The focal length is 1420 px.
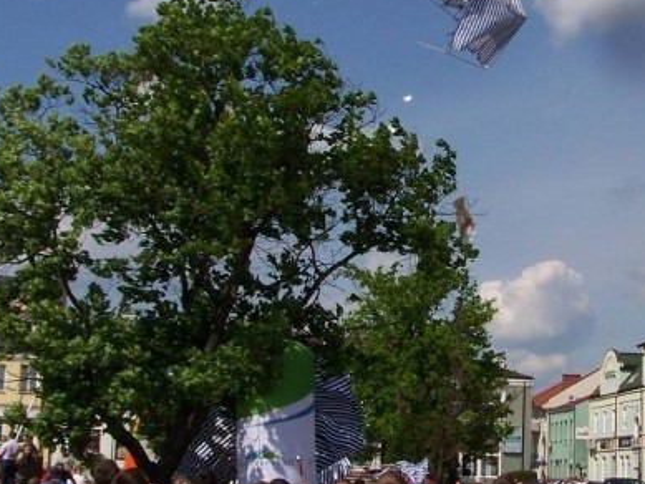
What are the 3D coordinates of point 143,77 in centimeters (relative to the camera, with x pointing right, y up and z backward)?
(-319, 296, -2622)

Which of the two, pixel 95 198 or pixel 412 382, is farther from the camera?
pixel 412 382

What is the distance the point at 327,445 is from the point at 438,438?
89.2 feet

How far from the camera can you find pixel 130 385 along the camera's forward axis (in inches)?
954

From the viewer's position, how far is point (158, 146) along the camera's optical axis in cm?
2475

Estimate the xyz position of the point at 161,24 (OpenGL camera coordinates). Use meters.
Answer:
(-2.78, 3.80, -25.46)

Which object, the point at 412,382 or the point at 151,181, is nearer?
the point at 151,181

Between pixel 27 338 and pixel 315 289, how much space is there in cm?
517

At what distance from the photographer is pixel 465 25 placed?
46.4 feet

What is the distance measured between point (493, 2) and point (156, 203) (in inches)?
471

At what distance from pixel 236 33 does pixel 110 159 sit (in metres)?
3.09

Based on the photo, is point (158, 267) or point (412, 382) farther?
point (412, 382)

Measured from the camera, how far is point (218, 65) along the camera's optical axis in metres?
25.5

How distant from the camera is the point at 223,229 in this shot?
2420 centimetres

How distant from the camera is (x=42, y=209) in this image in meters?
25.4

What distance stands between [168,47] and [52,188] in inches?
126

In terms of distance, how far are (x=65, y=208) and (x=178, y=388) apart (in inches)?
157

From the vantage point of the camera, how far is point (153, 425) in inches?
1017

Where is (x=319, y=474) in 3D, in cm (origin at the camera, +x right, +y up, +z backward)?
(-6, -399, -2436)

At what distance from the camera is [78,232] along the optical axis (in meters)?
25.4

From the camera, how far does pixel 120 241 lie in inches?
1016
